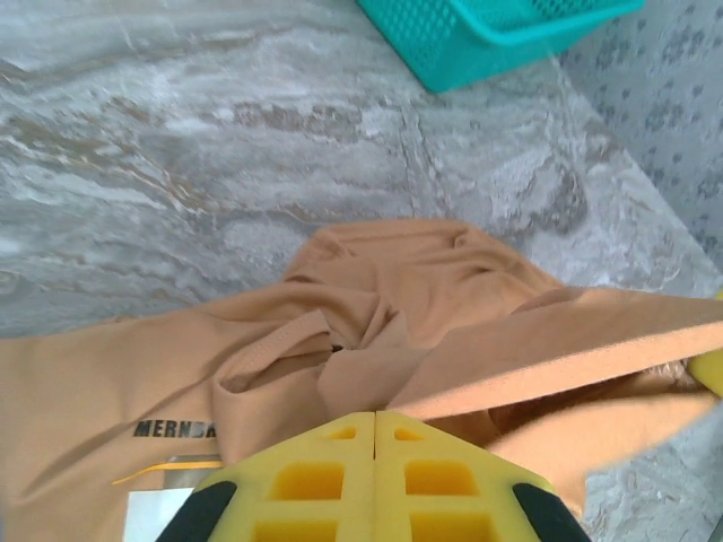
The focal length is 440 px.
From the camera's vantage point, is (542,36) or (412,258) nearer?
(412,258)

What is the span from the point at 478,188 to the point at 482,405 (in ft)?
1.211

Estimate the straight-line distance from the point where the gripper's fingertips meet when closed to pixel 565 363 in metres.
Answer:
0.050

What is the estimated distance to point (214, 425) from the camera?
0.728 feet

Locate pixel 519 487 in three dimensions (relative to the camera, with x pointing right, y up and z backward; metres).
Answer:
(0.021, -0.030, -0.062)

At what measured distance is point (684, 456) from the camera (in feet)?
1.314

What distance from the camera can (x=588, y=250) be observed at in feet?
1.538

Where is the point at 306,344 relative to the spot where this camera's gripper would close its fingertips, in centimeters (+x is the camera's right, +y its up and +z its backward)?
(-3.5, -0.6, -15.6)

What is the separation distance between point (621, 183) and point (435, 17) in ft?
1.048

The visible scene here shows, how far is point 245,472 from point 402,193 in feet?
1.157

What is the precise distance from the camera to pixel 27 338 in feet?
0.783

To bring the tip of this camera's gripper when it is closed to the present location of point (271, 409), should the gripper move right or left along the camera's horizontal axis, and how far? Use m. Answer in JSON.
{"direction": "left", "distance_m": 0.048}

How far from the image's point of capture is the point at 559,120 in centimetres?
55.3

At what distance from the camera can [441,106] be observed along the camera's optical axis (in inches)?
18.63

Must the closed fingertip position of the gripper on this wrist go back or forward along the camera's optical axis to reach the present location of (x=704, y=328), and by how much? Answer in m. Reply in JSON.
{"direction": "forward", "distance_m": 0.022}

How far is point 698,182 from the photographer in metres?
0.594

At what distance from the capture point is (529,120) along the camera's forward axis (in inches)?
20.72

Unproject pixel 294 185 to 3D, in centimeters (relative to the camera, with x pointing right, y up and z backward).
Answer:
(-5.9, 7.0, -35.9)

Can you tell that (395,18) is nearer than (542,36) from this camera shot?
No

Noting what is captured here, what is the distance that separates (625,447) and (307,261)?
0.241 meters

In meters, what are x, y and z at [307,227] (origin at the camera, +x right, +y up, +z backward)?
(-0.046, 0.035, -0.348)

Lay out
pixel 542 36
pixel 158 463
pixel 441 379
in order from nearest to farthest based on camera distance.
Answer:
pixel 441 379 → pixel 158 463 → pixel 542 36

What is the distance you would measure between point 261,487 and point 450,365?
0.227 ft

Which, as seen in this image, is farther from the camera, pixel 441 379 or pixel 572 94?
pixel 572 94

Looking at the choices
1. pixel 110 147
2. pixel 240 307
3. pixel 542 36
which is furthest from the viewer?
pixel 542 36

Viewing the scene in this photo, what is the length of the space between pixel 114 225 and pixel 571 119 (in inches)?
21.06

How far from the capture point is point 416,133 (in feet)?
1.447
